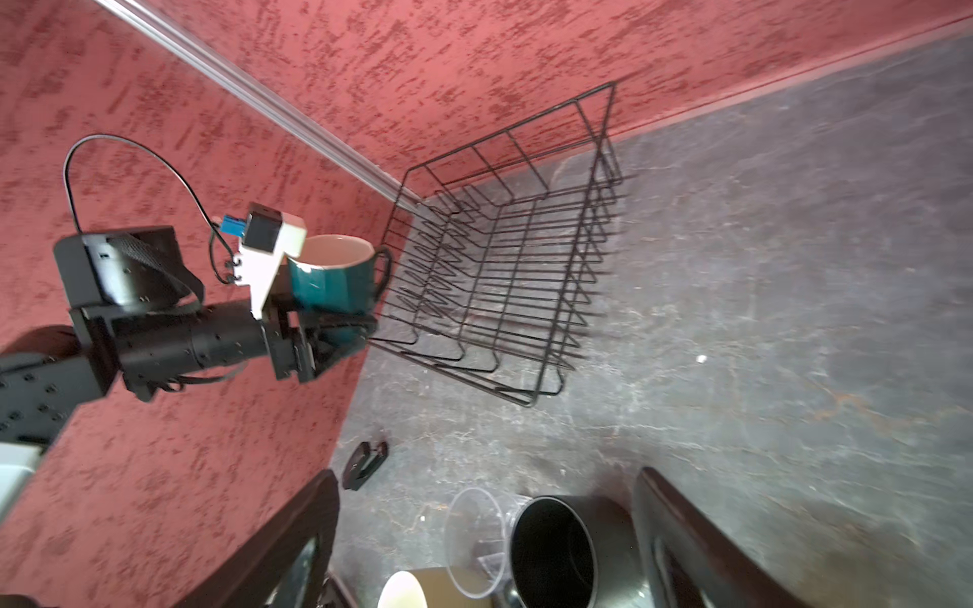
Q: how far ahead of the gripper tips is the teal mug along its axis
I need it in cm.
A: 23.2
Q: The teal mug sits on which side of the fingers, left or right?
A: left
